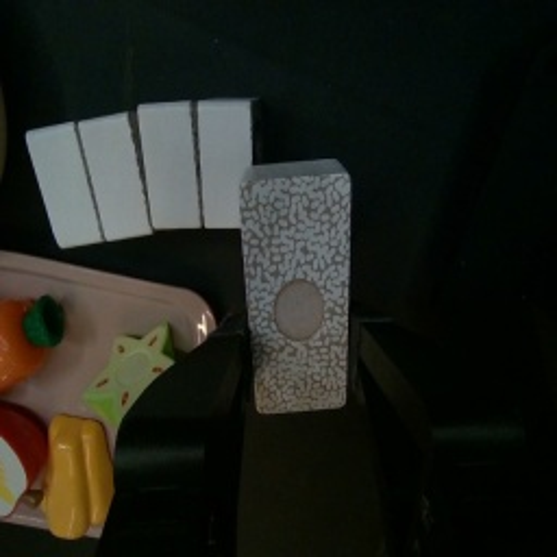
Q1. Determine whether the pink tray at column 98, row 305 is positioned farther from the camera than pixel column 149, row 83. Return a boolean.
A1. True

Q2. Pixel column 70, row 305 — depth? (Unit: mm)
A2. About 193 mm

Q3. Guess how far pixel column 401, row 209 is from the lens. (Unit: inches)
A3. About 6.7 in

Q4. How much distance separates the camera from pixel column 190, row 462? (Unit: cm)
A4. About 7.0 cm

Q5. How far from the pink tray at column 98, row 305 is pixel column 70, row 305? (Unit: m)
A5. About 0.017 m

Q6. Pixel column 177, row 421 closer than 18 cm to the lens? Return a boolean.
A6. True

